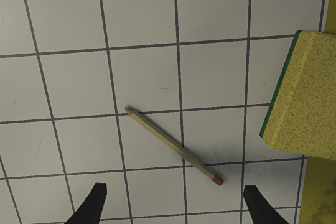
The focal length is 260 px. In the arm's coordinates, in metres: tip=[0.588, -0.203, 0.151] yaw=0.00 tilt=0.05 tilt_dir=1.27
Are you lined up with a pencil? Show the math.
Pencil: at (174, 145)
Going straight down, the gripper lands at: (171, 146)
Error right in the picture ≈ 0.002 m
Error up in the picture ≈ 0.001 m
Picture right, in the arm's axes = (cos(yaw), sin(yaw)) = (cos(0.00), sin(0.00)) = (1.000, 0.000)
Picture up, in the arm's axes = (-sin(yaw), cos(yaw)) = (0.000, 1.000)
Move = error right · picture right + error up · picture up = 0.002 · (1.000, 0.000) + 0.001 · (0.000, 1.000) = (0.002, 0.001) m
Target = tip + move = (0.588, -0.203) + (0.002, 0.001) = (0.590, -0.202) m
Distance to move = √(0.002² + 0.001²) = 0.002 m
Lined up (within 0.02 m)? 0.002 < 0.02, so yes
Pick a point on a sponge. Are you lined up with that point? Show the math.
Sponge: at (316, 96)
Going straight down, the gripper lands at: (171, 146)
Error right in the picture ≈ 0.107 m
Error up in the picture ≈ 0.054 m
Picture right, in the arm's axes = (cos(yaw), sin(yaw)) = (cos(0.00), sin(0.00)) = (1.000, 0.000)
Picture up, in the arm's axes = (-sin(yaw), cos(yaw)) = (0.000, 1.000)
Move = error right · picture right + error up · picture up = 0.107 · (1.000, 0.000) + 0.054 · (0.000, 1.000) = (0.107, 0.054) m
Target = tip + move = (0.588, -0.203) + (0.107, 0.054) = (0.695, -0.149) m
Distance to move = √(0.107² + 0.054²) = 0.120 m
Lined up (within 0.02 m)? 0.120 ≥ 0.02, so no
